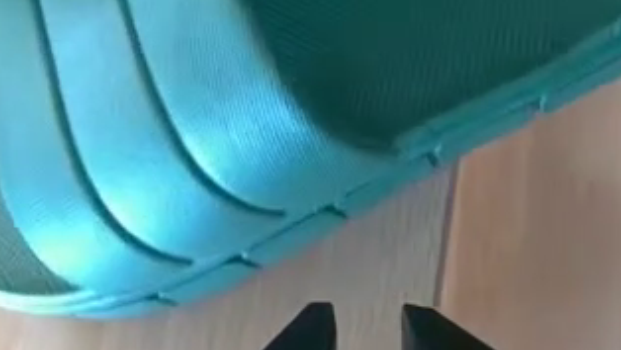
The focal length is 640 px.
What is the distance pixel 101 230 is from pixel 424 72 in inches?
3.16

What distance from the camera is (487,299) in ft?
0.939

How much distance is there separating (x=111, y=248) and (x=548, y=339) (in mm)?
202

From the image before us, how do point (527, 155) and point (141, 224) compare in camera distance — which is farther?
point (527, 155)

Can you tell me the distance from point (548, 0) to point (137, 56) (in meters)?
0.088

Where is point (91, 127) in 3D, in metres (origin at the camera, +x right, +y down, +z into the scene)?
(-0.047, -0.010, 0.139)

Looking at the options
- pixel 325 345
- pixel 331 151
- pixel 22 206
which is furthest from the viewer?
pixel 22 206

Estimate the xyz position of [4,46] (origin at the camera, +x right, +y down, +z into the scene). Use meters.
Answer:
(-0.071, -0.030, 0.153)

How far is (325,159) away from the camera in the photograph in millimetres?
129

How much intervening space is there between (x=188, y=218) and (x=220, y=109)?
2.8 centimetres

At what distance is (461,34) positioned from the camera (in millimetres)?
145

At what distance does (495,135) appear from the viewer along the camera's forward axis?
14.5 centimetres

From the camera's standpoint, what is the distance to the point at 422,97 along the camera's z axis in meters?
0.143

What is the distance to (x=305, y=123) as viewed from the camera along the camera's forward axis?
12.2 cm

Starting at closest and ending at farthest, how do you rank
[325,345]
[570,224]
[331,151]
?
1. [325,345]
2. [331,151]
3. [570,224]

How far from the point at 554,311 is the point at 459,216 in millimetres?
61

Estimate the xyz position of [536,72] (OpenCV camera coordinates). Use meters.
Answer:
(0.047, -0.021, 0.133)

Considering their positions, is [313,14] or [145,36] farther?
[313,14]

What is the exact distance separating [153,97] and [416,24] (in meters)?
0.062

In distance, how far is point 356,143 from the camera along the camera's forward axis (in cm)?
13.2

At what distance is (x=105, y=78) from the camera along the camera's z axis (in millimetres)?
137

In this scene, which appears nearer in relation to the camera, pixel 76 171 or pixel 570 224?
pixel 76 171

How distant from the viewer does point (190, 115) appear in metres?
0.127
